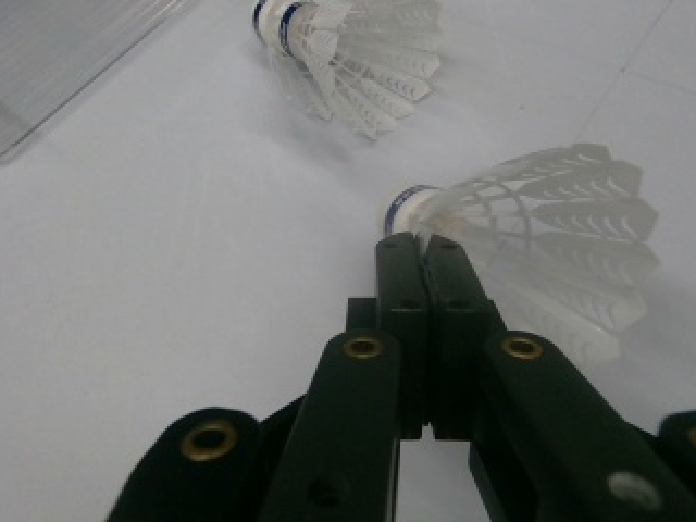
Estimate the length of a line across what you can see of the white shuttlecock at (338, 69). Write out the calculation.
True size ≈ 8.1 cm
Endpoints: (277, 69), (433, 69)
Size in the image = 433 - 277 = 156 px
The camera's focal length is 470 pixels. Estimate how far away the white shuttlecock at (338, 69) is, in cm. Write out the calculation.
Distance from the camera = focal length * true size / size in the image = 470 * 8.1 / 156 = 24.4 cm
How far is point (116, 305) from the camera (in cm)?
19.4
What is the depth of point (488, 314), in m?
0.080
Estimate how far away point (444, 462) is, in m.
0.148
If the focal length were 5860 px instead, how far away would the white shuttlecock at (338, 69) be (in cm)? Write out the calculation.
Distance from the camera = focal length * true size / size in the image = 5860 * 8.1 / 156 = 304.3 cm
